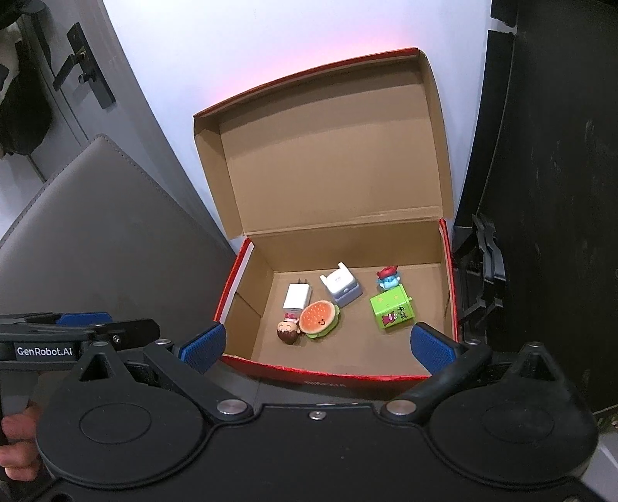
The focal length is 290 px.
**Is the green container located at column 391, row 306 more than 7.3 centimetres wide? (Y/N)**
N

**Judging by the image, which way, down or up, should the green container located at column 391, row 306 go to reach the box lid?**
up

